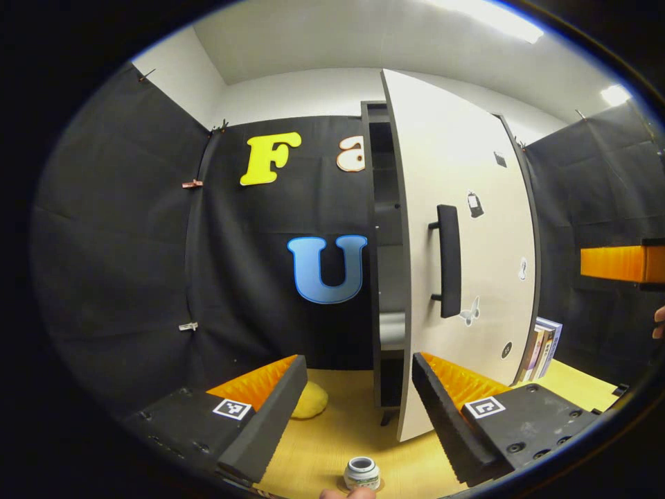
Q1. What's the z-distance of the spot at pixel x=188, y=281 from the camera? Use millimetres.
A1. 872 millimetres

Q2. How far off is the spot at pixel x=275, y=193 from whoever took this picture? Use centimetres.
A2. 94.1 centimetres

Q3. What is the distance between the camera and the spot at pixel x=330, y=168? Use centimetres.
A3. 93.6 centimetres

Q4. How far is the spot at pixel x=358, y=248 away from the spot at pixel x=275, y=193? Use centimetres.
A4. 46.2 centimetres

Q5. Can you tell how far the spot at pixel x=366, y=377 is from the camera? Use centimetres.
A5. 75.6 centimetres

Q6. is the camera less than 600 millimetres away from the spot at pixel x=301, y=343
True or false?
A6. false

